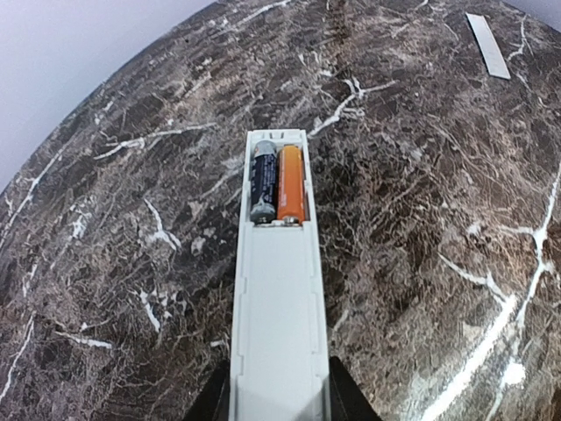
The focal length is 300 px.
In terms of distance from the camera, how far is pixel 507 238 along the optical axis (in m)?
0.188

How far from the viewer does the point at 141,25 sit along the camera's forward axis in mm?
430

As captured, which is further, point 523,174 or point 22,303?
point 22,303

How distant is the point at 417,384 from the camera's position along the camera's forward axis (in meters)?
0.164

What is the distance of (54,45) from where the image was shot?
342 mm

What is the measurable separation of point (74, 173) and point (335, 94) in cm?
33.0

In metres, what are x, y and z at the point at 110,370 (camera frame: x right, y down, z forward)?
(-0.141, 0.138, 0.211)

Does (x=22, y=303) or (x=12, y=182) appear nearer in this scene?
(x=22, y=303)

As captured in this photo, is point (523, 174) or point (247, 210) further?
point (523, 174)

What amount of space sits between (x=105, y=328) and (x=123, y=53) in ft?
1.497

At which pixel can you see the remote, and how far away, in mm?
[279,307], 89 mm

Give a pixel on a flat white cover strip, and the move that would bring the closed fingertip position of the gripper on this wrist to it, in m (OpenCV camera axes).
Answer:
(488, 33), offset (0.291, -0.297, 0.194)

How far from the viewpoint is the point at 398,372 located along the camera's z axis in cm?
17.1

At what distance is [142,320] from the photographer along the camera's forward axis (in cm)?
22.6

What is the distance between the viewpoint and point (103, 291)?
0.246 m

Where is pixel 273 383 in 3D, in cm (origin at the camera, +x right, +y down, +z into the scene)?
(0.0, 4.8, 7.5)

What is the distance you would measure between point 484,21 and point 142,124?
496 mm

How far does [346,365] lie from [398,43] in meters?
0.348

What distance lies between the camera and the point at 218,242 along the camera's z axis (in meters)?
0.242
